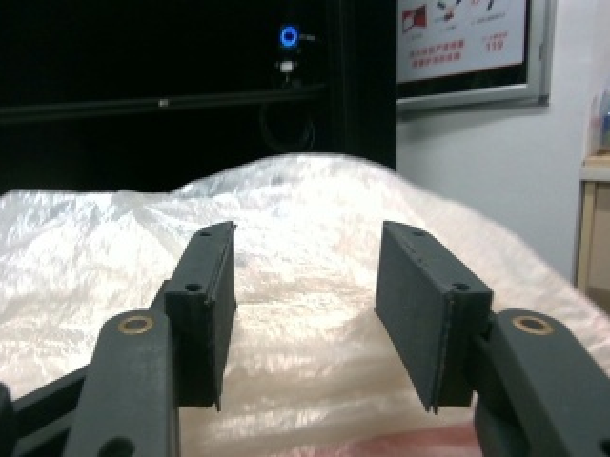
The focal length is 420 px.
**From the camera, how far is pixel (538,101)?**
about 1.36 meters

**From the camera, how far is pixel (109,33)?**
about 1.12 meters

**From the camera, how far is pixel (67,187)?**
about 1.14 meters

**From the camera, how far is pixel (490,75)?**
about 1.42 meters

